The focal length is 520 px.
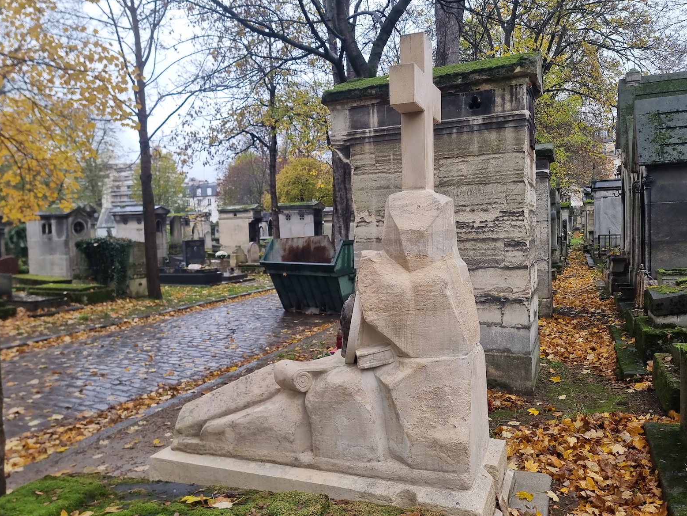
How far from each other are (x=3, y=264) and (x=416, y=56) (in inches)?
695

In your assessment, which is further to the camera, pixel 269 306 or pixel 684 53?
pixel 684 53

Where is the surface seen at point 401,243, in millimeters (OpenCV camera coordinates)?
(331, -84, 2977)

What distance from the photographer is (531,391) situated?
564 cm

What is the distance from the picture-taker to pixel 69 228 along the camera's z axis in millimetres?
16564

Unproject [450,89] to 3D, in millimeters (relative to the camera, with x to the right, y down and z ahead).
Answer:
(1162, -1818, 5663)

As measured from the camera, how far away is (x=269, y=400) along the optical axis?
10.9 feet

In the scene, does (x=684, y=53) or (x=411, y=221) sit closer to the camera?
(x=411, y=221)

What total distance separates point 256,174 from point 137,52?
105 ft

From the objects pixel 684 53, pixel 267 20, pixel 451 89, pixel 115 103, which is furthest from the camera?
pixel 684 53

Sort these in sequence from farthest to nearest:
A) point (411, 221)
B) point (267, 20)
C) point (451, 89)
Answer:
point (267, 20)
point (451, 89)
point (411, 221)

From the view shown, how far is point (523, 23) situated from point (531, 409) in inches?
484

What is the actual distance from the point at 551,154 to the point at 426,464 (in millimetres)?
9115

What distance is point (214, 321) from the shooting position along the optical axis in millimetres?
12069

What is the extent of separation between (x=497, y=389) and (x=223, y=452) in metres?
3.48

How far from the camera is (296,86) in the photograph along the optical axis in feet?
51.4

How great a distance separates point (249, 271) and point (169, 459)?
63.7ft

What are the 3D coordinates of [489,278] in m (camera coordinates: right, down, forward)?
(1.60, 0.22, 5.69)

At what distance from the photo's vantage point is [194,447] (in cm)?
340

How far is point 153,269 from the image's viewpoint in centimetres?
1498

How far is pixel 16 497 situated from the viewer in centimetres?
281

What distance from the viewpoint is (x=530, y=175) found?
239 inches

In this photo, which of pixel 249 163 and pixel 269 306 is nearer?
pixel 269 306
